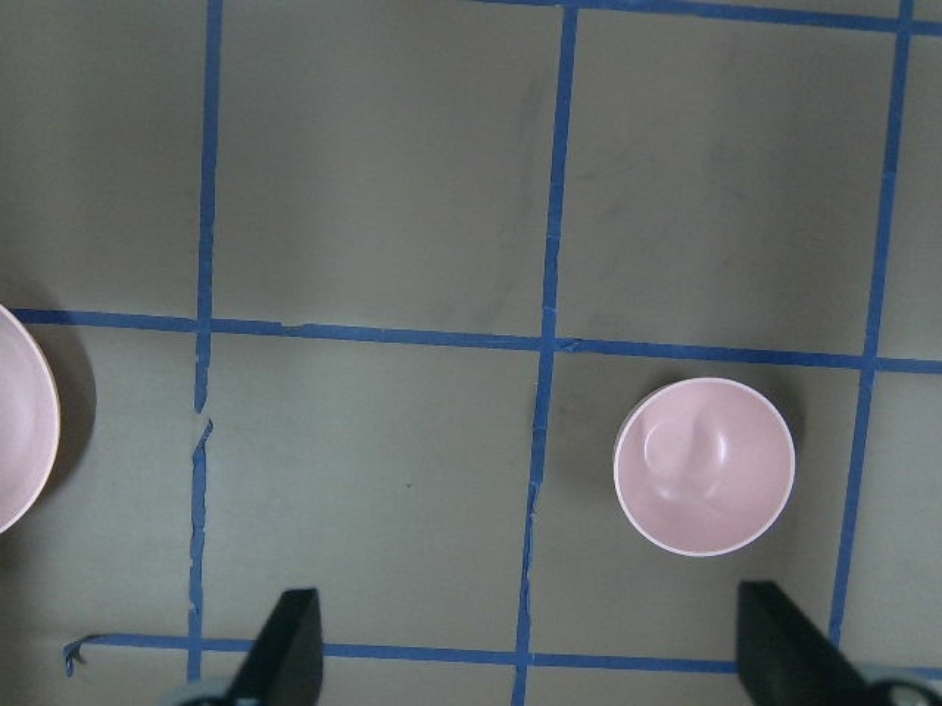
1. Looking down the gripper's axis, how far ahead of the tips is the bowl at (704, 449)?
33.7 cm
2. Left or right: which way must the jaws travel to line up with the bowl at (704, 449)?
Right
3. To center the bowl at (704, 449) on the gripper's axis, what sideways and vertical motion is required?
Right: 15.3 cm / down: 4.6 cm
